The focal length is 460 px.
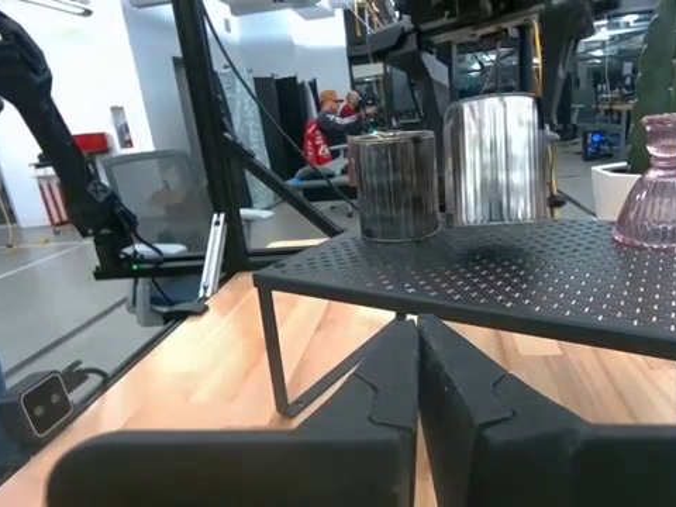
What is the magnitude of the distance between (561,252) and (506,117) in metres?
0.109

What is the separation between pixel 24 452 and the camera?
16.14 inches

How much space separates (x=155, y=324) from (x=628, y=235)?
2.130 ft

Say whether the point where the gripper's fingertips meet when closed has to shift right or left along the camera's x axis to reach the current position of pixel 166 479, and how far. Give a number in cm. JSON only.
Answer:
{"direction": "left", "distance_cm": 3.3}

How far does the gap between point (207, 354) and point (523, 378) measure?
352mm

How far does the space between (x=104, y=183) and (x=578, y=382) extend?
2.808ft

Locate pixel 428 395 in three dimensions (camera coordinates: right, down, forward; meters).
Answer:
(0.017, 0.026, 0.084)

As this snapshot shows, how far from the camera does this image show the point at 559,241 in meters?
0.354

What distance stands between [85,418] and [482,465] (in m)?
0.490

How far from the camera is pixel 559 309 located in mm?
243

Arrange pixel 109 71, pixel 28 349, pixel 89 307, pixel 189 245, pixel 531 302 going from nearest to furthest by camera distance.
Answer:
pixel 531 302
pixel 189 245
pixel 28 349
pixel 89 307
pixel 109 71

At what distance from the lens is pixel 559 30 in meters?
0.293

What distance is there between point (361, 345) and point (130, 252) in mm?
564

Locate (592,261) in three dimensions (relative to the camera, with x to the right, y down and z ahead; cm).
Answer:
(17.7, 0.5, 30.5)

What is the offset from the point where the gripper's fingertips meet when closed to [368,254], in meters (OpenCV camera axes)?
(0.007, -0.019, 0.274)

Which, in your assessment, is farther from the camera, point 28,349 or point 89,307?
point 89,307

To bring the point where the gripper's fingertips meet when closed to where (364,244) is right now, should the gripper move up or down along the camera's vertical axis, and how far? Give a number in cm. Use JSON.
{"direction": "up", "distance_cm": 2.7}

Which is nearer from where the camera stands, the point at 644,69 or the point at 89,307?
the point at 644,69

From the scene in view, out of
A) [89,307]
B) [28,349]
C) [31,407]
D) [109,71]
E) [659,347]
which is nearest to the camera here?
[659,347]

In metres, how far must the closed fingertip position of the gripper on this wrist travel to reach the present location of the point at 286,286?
0.248

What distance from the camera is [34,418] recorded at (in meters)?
0.411

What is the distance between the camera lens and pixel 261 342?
0.559 m

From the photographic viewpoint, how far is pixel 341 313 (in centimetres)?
60.8

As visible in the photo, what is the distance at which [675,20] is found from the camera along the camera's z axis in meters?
0.499

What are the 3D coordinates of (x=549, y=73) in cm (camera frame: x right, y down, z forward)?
(14.8, -12.6, 30.8)

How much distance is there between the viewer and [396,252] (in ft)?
1.238

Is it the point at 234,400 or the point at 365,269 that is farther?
the point at 234,400
